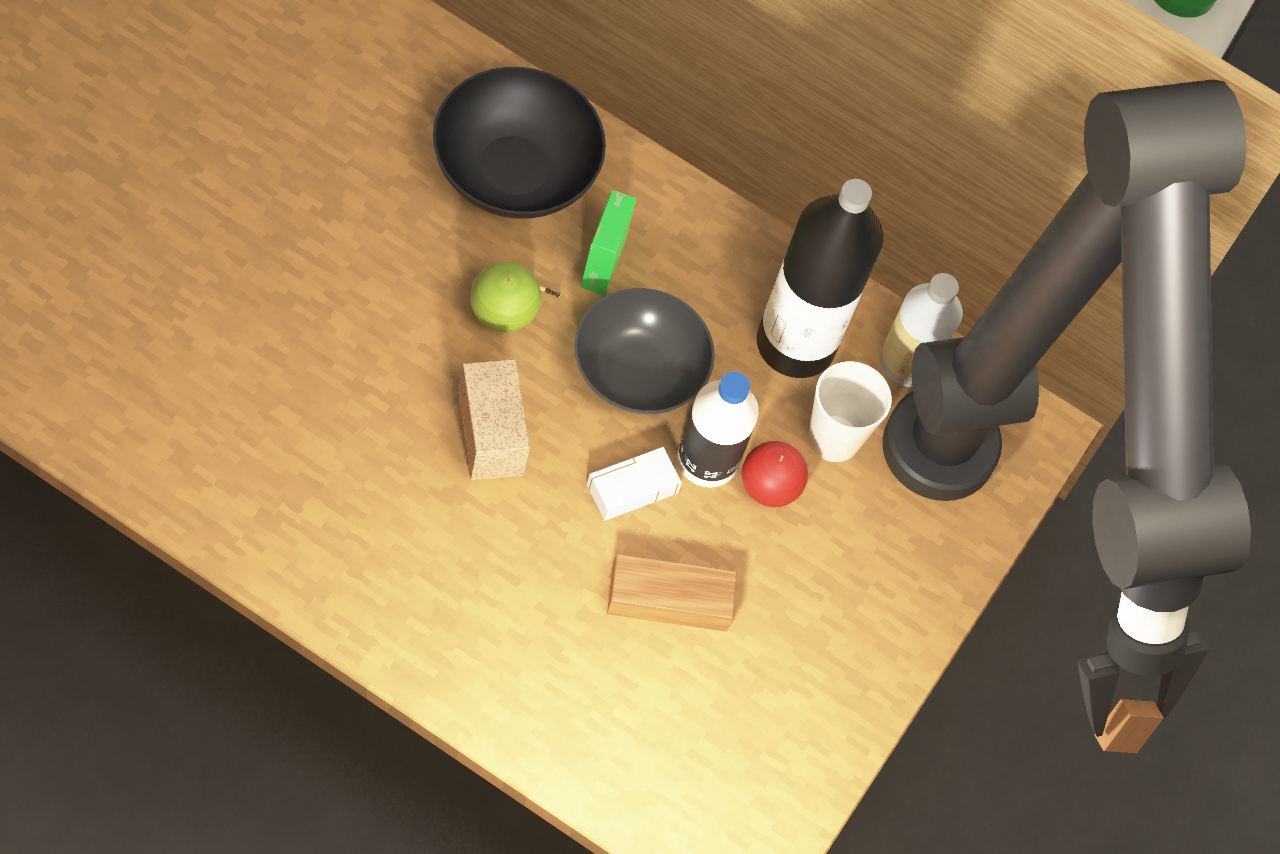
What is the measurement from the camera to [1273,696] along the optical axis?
11.993 feet

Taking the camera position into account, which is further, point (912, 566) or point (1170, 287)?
point (912, 566)

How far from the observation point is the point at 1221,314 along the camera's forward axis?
3.916 metres

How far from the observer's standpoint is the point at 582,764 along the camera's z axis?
105.74 inches

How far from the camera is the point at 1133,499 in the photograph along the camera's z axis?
2.254 m

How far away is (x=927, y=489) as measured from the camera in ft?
9.352

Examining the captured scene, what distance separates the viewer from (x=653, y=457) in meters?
2.817

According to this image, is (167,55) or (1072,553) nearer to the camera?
(167,55)

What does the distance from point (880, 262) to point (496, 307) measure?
0.867 m

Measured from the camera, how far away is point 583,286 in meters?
2.922

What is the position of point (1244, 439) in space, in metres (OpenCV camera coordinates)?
(0.850, 0.018, 3.828)

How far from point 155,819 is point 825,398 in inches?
42.34

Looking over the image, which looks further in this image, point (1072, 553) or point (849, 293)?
point (1072, 553)

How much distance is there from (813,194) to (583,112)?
2.056 ft

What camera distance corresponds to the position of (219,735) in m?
3.427

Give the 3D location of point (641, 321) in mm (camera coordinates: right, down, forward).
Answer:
(2, -112, 2902)

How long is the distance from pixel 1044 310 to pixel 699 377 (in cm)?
48.5
